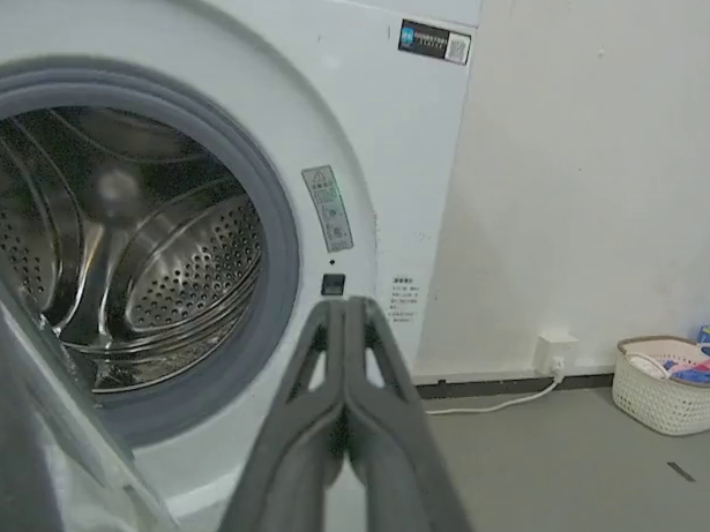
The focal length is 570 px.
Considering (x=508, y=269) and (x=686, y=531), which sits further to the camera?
(x=508, y=269)

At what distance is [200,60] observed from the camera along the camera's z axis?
0.433 meters

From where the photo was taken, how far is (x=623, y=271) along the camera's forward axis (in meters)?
1.352

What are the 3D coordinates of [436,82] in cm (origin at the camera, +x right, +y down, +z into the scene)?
(6.7, -15.0, 46.7)

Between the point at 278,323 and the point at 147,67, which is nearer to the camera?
the point at 147,67

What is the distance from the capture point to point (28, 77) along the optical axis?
0.405m

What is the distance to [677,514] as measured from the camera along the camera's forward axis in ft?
3.346

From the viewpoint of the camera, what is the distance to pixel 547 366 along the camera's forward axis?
135.2 cm

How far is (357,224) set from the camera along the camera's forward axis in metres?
0.519

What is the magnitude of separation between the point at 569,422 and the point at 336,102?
109.0 cm

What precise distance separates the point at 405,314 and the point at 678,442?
3.471ft

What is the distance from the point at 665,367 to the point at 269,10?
1258 mm

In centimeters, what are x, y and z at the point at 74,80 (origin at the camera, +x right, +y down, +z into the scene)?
(-20.3, -13.4, 41.2)

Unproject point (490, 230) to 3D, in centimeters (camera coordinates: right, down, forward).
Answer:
(28.5, -7.4, 120.3)

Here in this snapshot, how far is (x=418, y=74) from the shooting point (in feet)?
1.515

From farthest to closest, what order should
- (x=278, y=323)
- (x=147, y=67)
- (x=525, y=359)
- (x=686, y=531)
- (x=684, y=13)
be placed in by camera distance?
(x=525, y=359), (x=684, y=13), (x=686, y=531), (x=278, y=323), (x=147, y=67)

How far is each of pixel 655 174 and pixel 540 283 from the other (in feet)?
1.164

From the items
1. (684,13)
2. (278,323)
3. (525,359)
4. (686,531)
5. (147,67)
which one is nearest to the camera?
(147,67)

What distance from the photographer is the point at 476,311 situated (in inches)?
49.58

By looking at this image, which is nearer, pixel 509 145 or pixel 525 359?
pixel 509 145

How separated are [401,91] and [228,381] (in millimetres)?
304

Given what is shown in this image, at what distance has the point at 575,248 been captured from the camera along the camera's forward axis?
4.228 feet

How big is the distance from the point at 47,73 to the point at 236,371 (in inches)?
11.43
